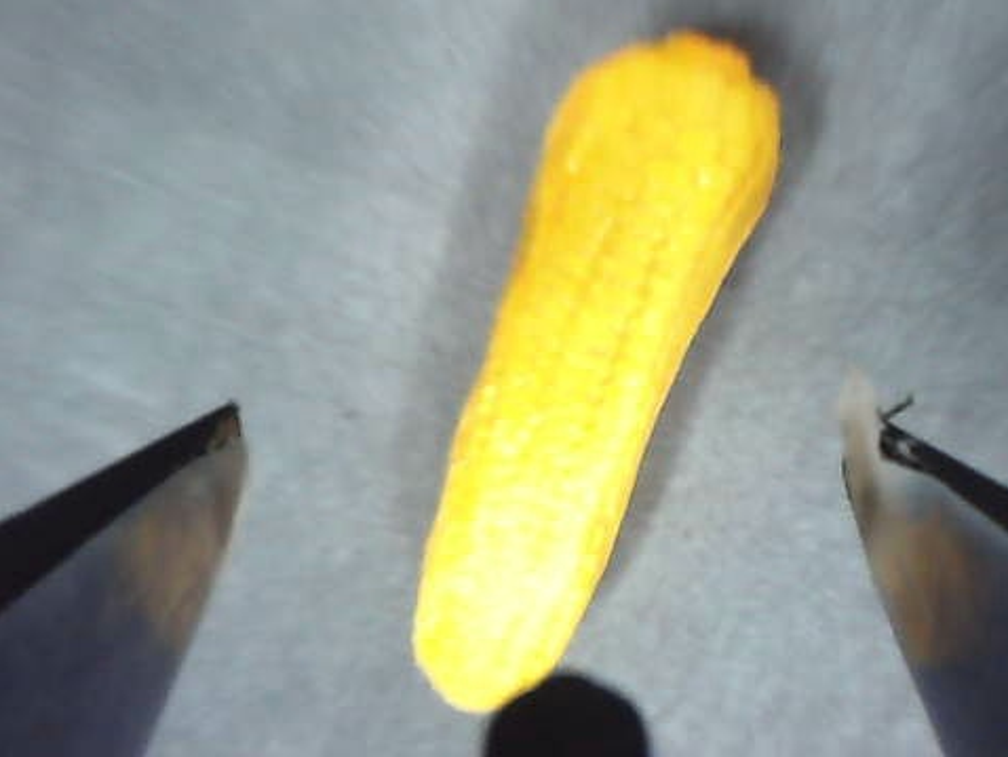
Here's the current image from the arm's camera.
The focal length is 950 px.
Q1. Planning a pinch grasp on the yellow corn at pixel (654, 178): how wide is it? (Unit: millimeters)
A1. 33

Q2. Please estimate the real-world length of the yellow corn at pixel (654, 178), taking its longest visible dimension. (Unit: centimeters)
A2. 12.6

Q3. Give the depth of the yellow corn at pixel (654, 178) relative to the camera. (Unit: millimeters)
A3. 160

